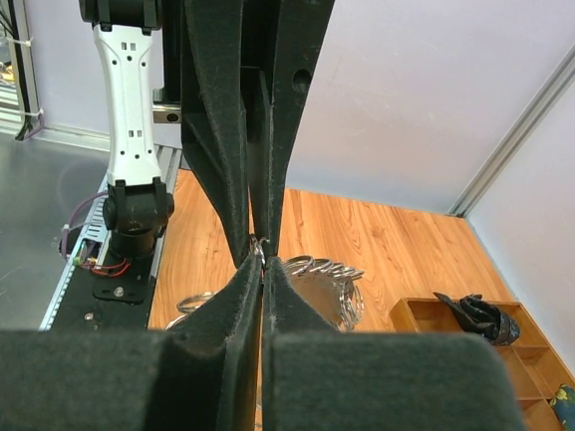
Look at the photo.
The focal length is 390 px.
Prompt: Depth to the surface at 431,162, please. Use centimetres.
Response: Depth: 93.5 centimetres.

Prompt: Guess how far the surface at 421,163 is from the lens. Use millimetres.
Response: The surface at 421,163 sits about 934 millimetres away.

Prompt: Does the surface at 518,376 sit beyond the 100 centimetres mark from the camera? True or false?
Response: False

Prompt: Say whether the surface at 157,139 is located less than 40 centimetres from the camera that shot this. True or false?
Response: False

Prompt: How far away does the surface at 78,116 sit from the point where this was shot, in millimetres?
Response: Around 774 millimetres.

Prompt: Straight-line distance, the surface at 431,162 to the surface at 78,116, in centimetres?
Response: It comes to 79.2 centimetres.

